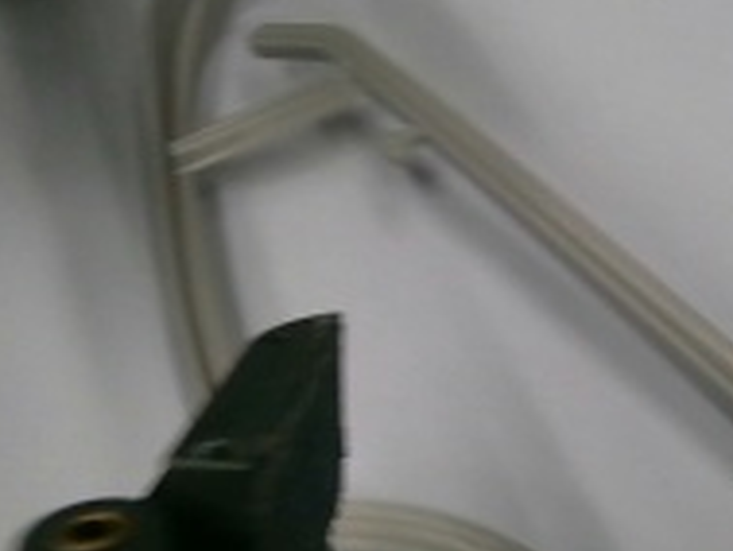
the spot at (1,254) observed depth - 0.235 m.
the spot at (502,199) behind the spot at (91,529) (depth) - 0.144 m.
closest between the spot at (564,60) and the spot at (688,335) - The spot at (688,335).
direct distance the spot at (688,335)–the spot at (60,269) - 0.157 m.
the spot at (626,36)–the spot at (502,199) distance - 0.069 m.
the spot at (60,269) distance to camera - 0.227 m.
the spot at (626,36) distance to camera - 0.237 m.
